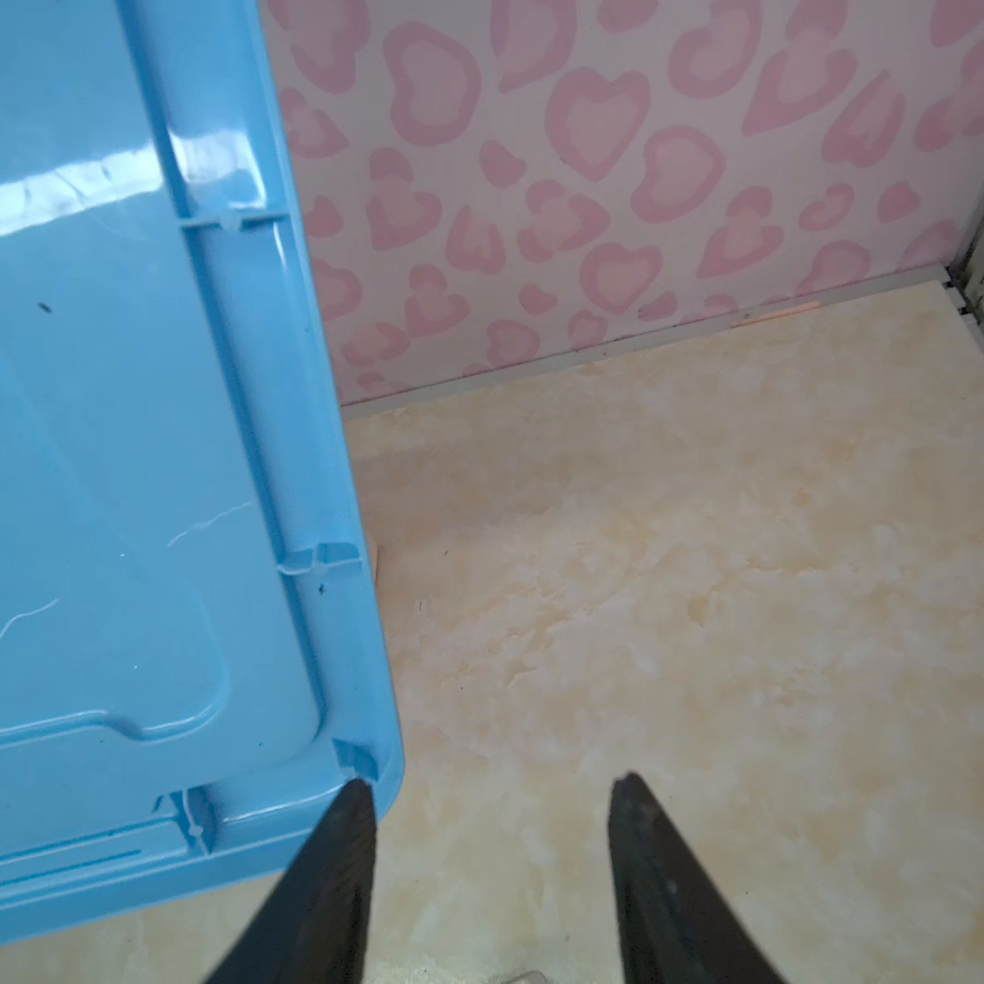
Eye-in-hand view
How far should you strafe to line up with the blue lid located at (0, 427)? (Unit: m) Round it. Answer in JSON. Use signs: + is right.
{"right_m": -0.10}

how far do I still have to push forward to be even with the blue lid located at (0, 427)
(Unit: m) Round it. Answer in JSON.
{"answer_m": 0.05}

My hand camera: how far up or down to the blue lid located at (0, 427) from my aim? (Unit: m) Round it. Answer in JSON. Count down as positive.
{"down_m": -0.05}

